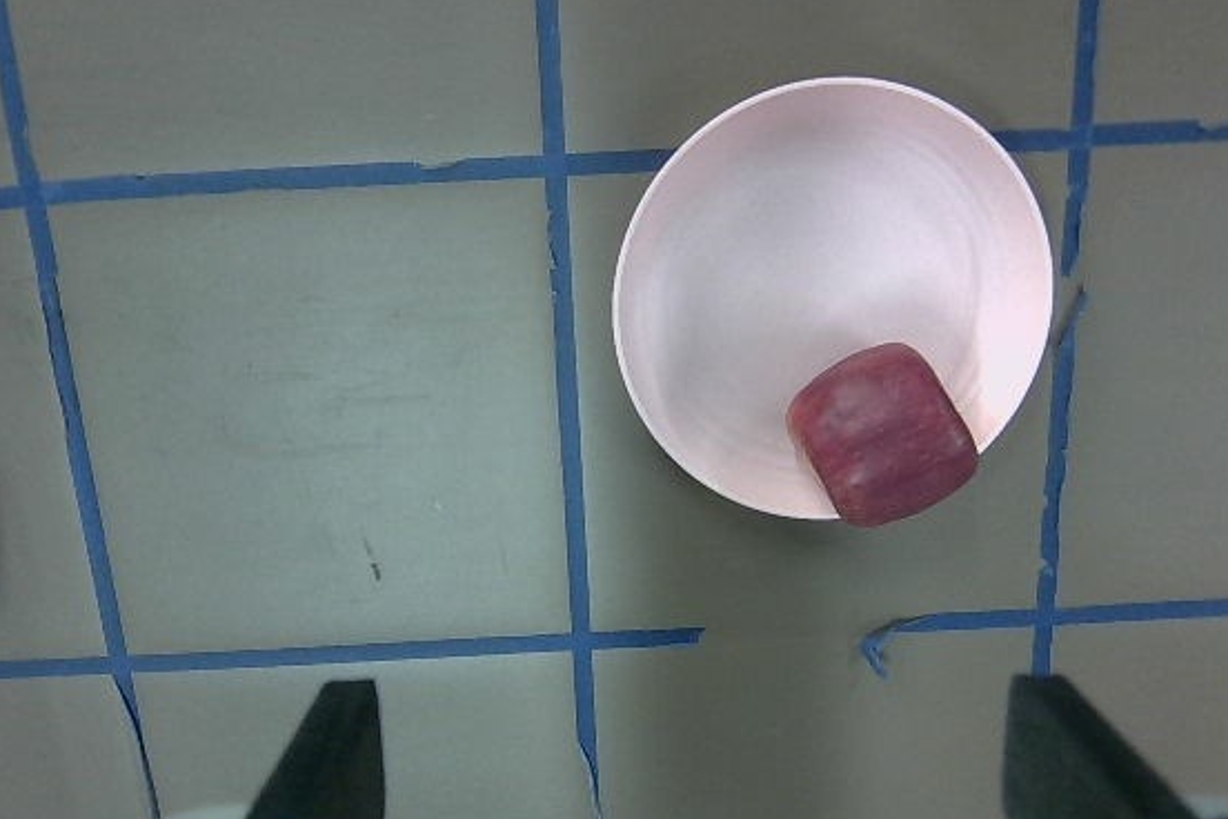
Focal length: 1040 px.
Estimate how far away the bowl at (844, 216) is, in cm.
45.4
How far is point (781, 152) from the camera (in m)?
0.463
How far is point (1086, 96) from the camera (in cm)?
46.8
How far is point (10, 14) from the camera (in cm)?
45.0
